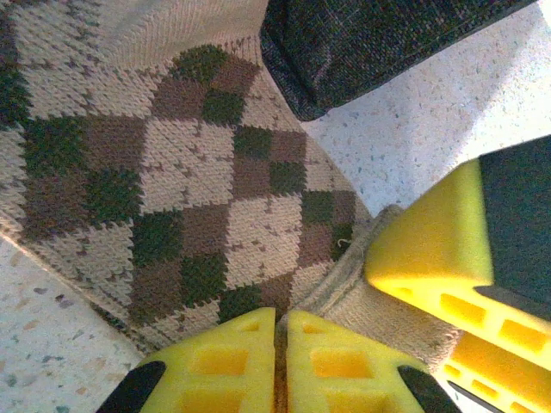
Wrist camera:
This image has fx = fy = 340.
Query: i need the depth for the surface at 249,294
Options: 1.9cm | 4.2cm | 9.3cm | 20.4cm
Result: 9.3cm
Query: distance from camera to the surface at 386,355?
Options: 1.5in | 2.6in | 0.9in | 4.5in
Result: 2.6in
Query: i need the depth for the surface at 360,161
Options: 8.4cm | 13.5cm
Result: 13.5cm
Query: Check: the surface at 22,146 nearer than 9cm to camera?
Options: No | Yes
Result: Yes
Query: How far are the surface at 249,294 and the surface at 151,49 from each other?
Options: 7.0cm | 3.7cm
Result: 7.0cm
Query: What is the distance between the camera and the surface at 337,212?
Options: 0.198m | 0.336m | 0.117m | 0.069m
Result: 0.117m
